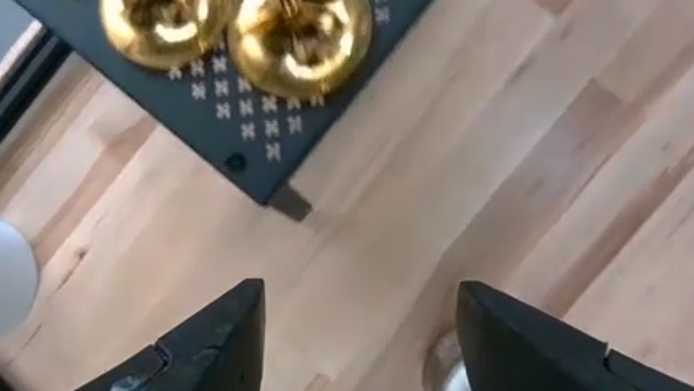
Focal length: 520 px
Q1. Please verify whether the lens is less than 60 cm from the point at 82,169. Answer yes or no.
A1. yes

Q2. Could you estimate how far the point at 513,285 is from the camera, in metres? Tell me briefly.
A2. Seen from the camera, the point at 513,285 lies at a depth of 0.36 m.

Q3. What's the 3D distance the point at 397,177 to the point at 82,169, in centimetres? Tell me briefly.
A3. The straight-line distance between the point at 397,177 and the point at 82,169 is 24 cm.

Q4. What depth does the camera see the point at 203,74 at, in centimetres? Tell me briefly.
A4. Measured from the camera, the point at 203,74 is 25 cm away.

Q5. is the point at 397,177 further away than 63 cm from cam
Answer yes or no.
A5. no

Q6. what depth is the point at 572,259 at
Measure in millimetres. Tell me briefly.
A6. From the lens, the point at 572,259 is about 360 mm away.

